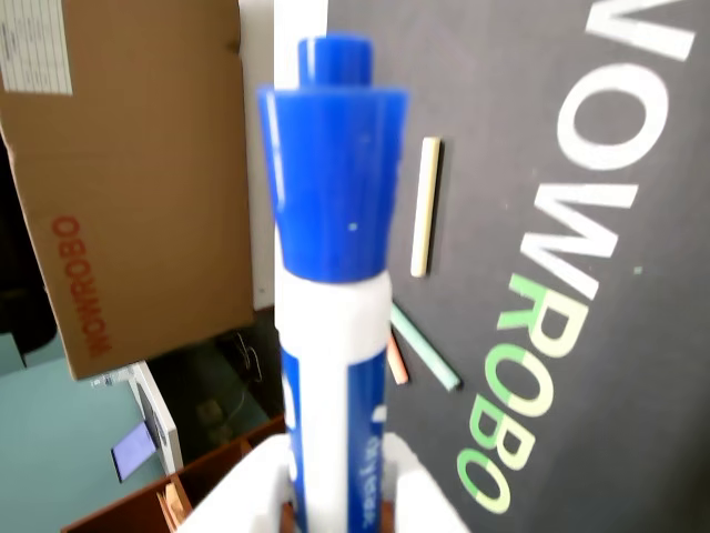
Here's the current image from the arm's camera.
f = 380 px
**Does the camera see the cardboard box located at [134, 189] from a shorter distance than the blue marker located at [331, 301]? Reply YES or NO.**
NO

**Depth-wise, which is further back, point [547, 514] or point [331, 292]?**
point [547, 514]

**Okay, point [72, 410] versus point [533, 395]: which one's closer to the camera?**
point [533, 395]

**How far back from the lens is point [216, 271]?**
49.7 centimetres

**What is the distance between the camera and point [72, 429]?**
218.0 centimetres

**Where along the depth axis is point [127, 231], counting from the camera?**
41.7 centimetres

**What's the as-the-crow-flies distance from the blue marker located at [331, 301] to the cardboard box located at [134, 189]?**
41.8 centimetres

